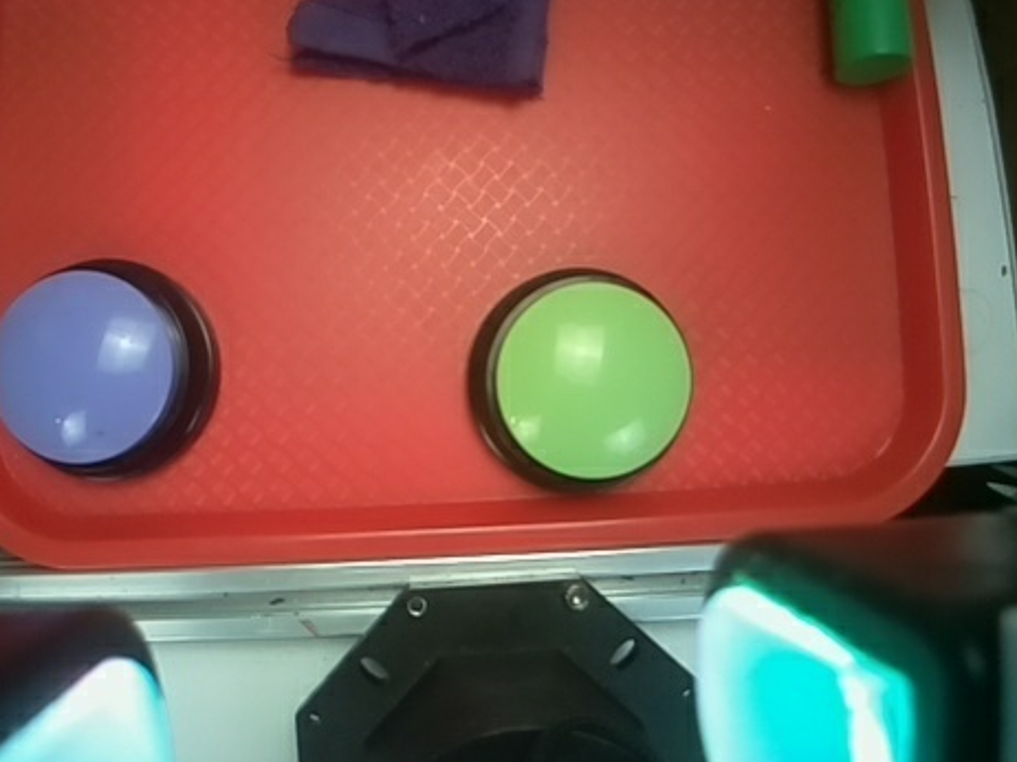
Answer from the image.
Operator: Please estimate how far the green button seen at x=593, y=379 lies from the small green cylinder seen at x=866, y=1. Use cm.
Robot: 19.7 cm
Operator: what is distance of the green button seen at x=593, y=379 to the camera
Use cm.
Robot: 26.4 cm
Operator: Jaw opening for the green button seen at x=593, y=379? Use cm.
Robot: 7.2 cm
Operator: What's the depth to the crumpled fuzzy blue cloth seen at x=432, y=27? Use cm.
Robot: 28.3 cm
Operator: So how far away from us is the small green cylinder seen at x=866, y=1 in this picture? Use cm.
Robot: 28.3 cm
